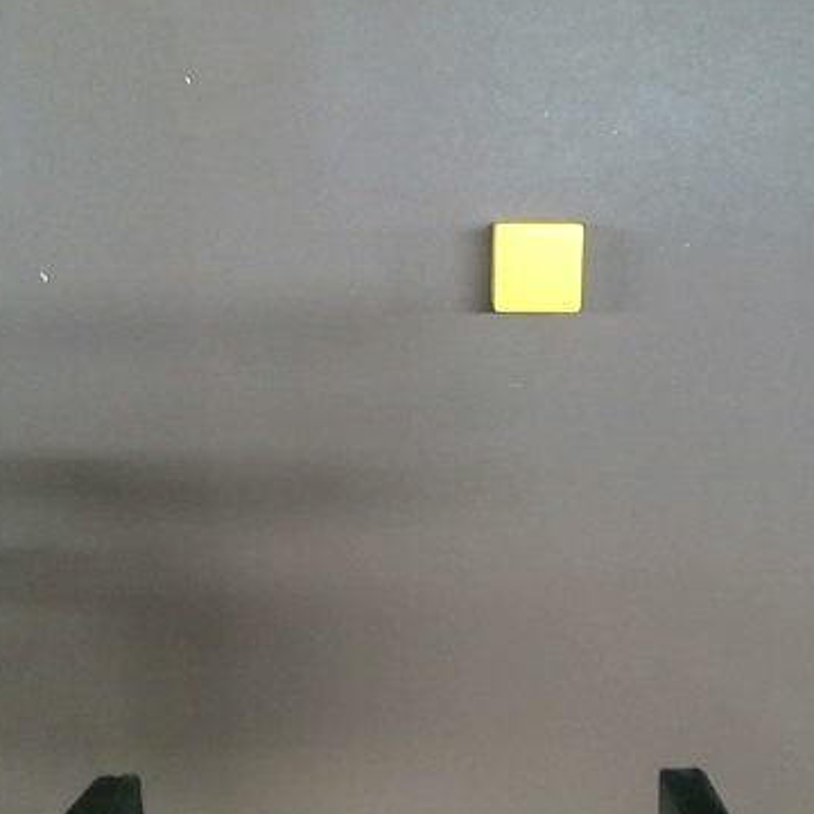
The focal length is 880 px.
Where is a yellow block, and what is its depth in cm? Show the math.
Location: (537, 272)
Opposite edges: (494, 266), (582, 266)
Size in the image = 582 - 494 = 88 px
True size ≈ 5.2 cm
Depth = focal length * true size / size in the image = 880 * 5.2 / 88 = 52.0 cm
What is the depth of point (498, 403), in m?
0.573
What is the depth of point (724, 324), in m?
0.556
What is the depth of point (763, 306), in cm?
55.3
